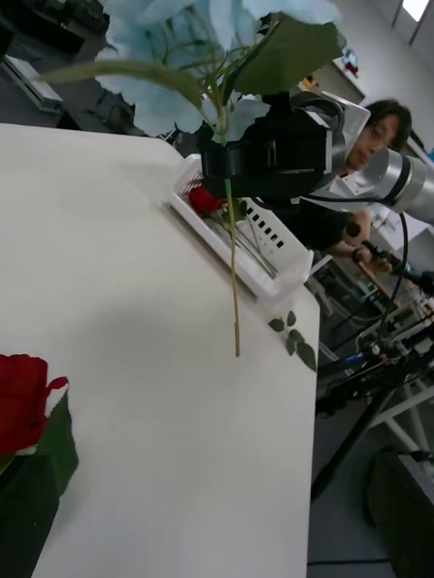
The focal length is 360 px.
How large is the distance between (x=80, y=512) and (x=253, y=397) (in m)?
0.320

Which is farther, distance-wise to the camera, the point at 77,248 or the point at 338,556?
the point at 338,556

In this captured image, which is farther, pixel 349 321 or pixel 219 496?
pixel 349 321

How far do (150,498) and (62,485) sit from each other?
13.0 cm

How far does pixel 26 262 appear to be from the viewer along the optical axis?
1.352 ft

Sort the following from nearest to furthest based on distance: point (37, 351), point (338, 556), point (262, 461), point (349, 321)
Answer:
1. point (37, 351)
2. point (262, 461)
3. point (338, 556)
4. point (349, 321)

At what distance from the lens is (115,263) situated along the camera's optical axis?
1.740ft

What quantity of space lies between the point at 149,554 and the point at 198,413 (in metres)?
0.170

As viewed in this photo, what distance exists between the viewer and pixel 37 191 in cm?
51.2

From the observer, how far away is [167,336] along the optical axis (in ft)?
1.660

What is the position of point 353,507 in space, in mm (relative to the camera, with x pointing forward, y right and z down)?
(1931, 759, 1203)

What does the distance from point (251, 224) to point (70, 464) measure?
83.3 centimetres

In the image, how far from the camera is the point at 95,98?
3.166m

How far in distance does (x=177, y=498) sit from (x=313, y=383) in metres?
0.456

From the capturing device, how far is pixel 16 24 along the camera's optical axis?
2724 mm

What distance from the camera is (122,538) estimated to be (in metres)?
0.294

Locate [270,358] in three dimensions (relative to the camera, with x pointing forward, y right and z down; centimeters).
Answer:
(68.1, 10.7, 13.4)

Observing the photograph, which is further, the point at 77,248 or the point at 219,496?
the point at 77,248

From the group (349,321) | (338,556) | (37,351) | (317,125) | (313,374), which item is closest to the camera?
(317,125)

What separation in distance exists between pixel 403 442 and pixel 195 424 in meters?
2.971

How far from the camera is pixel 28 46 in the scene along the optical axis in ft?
8.910

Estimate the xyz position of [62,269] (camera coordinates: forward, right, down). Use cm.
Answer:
(44.7, -19.2, -2.5)

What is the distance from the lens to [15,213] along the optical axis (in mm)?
452
